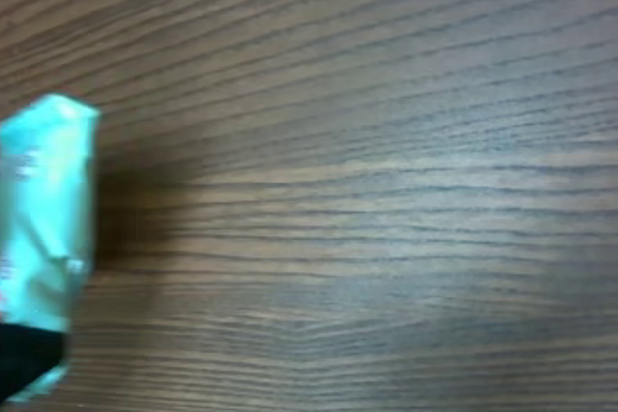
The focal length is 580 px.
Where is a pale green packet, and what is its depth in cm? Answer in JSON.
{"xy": [27, 260], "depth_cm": 21.6}
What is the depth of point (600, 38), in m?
0.234
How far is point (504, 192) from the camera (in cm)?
24.8
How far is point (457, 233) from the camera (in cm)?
25.5
